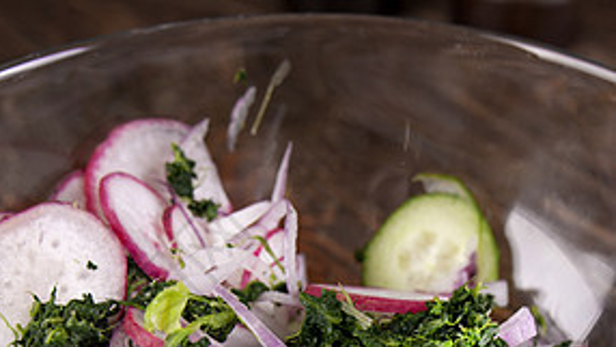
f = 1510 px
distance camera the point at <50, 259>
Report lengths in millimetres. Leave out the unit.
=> 335
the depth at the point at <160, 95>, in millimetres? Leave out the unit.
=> 383
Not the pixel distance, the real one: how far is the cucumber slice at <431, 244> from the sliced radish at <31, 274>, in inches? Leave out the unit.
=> 4.0
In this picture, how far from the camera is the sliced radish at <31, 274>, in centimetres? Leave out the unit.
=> 33.3
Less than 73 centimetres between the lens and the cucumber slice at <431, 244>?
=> Yes.
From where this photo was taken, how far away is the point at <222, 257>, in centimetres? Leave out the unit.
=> 34.8
